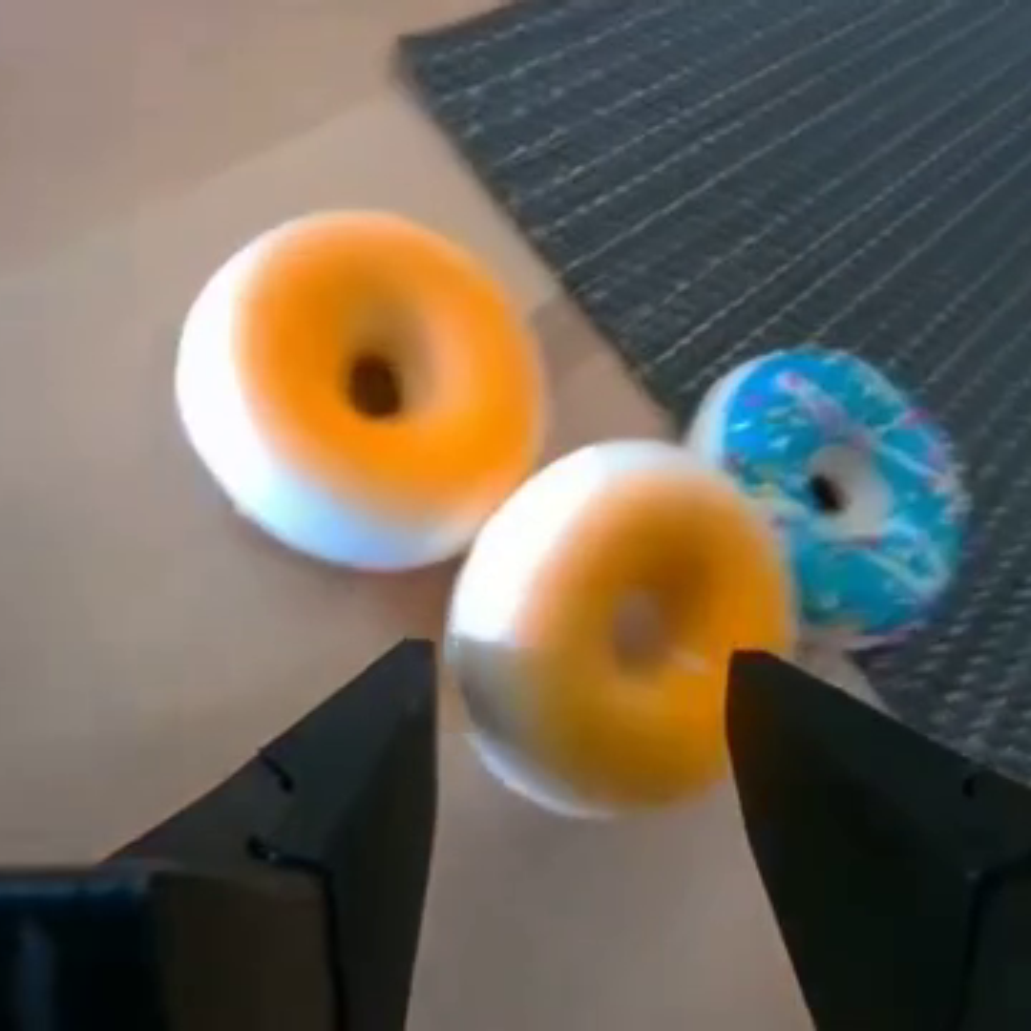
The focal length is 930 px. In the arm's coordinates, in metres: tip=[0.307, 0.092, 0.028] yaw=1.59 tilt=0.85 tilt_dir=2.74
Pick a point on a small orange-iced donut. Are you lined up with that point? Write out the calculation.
Small orange-iced donut: pixel (622, 654)
Where the gripper would land if it went straight down: (597, 686)
Error right in the picture ≈ 0.004 m
Error up in the picture ≈ 0.005 m
Picture right, in the arm's axes = (cos(yaw), sin(yaw)) = (cos(1.59), sin(1.59)) = (-0.019, 1.000)
Picture up, in the arm's axes = (-sin(yaw), cos(yaw)) = (-1.000, -0.019)
Move = error right · picture right + error up · picture up = 0.004 · (-0.019, 1.000) + 0.005 · (-1.000, -0.019) = (-0.005, 0.004) m
New position = tip + move = (0.307, 0.092) + (-0.005, 0.004) = (0.302, 0.096) m
Length of the move = √((-0.005)² + 0.004²) = 0.006 m
Lined up (within 0.02 m)? 0.006 < 0.02, so yes
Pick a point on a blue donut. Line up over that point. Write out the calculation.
Blue donut: pixel (826, 516)
Where the gripper would land if it went straight down: (597, 686)
Error right in the picture ≈ 0.054 m
Error up in the picture ≈ 0.038 m
Picture right, in the arm's axes = (cos(yaw), sin(yaw)) = (cos(1.59), sin(1.59)) = (-0.019, 1.000)
Picture up, in the arm's axes = (-sin(yaw), cos(yaw)) = (-1.000, -0.019)
Move = error right · picture right + error up · picture up = 0.054 · (-0.019, 1.000) + 0.038 · (-1.000, -0.019) = (-0.039, 0.053) m
New position = tip + move = (0.307, 0.092) + (-0.039, 0.053) = (0.268, 0.145) m
Length of the move = √((-0.039)² + 0.053²) = 0.066 m
Lined up before the move (within 0.02 m)? 0.066 ≥ 0.02, so no
